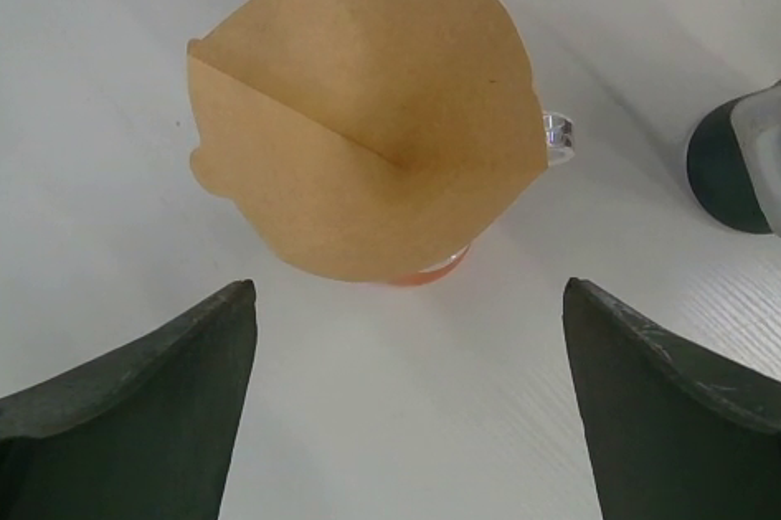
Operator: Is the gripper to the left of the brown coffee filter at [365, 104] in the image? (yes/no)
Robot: no
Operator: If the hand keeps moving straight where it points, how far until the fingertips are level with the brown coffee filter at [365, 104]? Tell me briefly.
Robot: It's 11.5 cm.
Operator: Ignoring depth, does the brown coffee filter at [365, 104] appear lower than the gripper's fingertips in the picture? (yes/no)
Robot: No.
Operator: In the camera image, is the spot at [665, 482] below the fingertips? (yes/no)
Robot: Yes.
